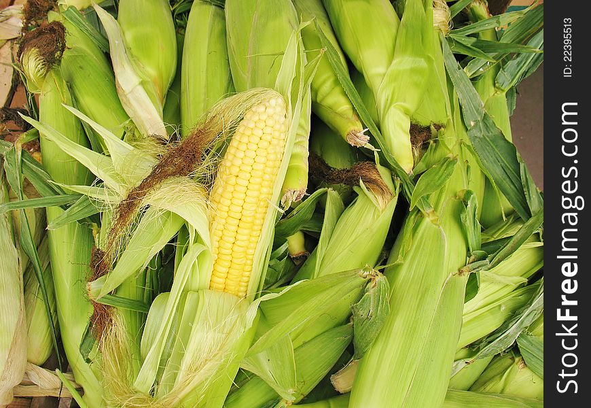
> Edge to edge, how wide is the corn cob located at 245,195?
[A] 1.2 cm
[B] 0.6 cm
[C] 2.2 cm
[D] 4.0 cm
[D]
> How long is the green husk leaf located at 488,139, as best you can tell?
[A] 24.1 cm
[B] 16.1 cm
[B]
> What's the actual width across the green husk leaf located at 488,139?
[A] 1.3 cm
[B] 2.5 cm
[B]
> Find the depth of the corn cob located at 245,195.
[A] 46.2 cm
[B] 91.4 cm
[A]
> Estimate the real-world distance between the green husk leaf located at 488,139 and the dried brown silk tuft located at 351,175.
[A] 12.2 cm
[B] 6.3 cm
[A]
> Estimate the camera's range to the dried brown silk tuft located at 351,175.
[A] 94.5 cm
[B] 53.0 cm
[B]
